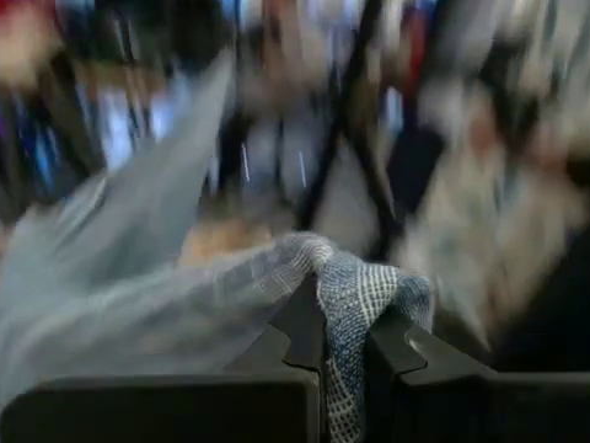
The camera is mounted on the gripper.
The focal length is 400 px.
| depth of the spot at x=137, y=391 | 3.5cm. |
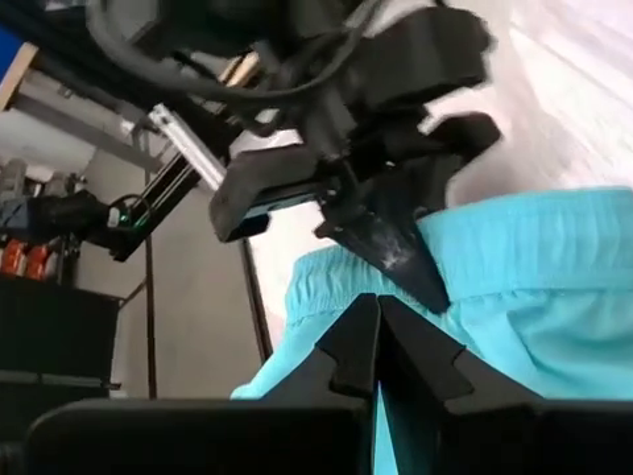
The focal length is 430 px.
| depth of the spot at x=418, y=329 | 8.2cm. |
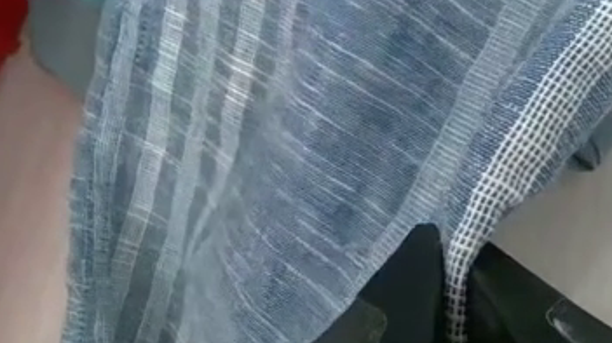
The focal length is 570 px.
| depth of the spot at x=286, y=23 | 15.7cm. |
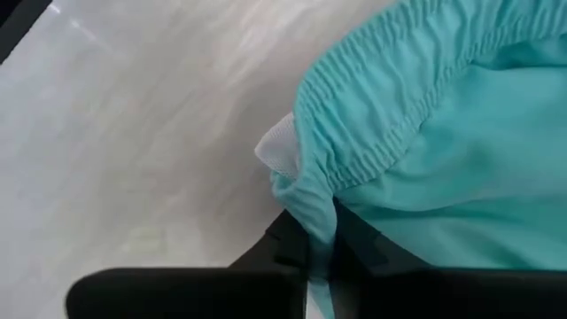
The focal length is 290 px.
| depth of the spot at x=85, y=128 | 9.3cm. |
